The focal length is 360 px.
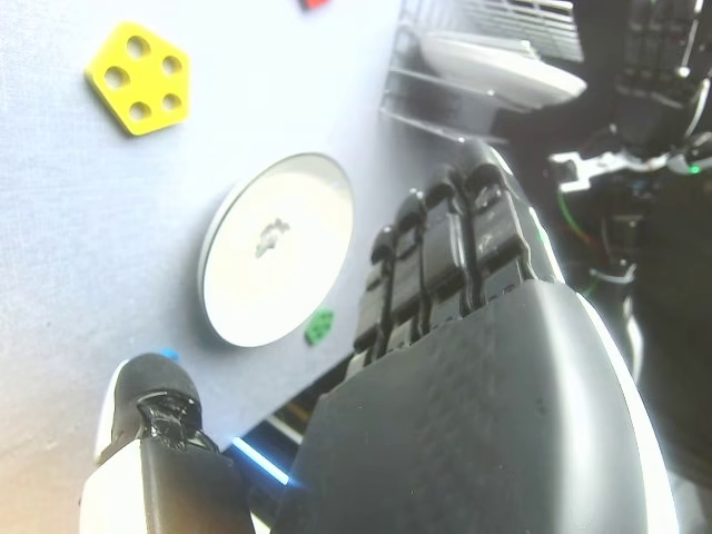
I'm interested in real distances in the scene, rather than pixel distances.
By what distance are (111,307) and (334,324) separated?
311 mm

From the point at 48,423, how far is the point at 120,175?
162mm

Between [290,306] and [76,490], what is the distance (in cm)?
21.6

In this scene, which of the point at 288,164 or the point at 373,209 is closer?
the point at 288,164

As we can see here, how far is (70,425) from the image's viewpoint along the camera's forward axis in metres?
0.24

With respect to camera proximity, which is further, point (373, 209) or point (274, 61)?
point (373, 209)

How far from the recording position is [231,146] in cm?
27.3

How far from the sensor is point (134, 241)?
236mm

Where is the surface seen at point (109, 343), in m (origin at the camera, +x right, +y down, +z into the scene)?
(-0.182, 0.039, 0.244)

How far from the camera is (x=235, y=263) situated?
1.000 feet

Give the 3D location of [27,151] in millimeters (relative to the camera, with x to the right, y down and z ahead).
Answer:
(-176, -66, 176)

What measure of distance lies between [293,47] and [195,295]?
211 mm

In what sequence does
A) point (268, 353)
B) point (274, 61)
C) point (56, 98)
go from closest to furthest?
1. point (56, 98)
2. point (274, 61)
3. point (268, 353)

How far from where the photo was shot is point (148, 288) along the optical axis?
0.838 feet

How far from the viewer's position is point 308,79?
0.31 m

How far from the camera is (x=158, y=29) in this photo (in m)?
0.21

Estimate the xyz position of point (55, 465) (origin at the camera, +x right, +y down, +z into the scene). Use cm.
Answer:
(-21.7, 12.1, 23.7)

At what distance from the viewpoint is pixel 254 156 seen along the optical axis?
293 millimetres

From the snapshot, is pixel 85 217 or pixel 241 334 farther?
pixel 241 334

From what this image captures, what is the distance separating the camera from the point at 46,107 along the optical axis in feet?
0.58

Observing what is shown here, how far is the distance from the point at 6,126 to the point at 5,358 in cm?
12.3

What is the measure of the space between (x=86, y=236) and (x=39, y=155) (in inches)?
1.91

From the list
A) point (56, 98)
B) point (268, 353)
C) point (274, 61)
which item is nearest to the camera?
point (56, 98)
